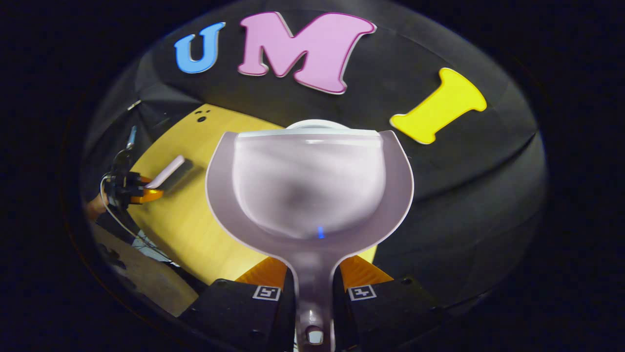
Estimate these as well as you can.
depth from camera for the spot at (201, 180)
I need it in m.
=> 0.450 m.
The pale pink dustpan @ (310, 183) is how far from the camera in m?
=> 0.176 m.
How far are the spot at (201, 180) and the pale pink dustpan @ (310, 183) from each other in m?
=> 0.478 m.
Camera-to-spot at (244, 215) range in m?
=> 0.158 m.
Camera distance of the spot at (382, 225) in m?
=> 0.136 m.
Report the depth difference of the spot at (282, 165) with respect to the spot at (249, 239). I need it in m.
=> 0.055 m.
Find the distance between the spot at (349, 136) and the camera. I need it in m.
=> 0.179 m.
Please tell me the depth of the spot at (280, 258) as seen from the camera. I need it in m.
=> 0.111 m.
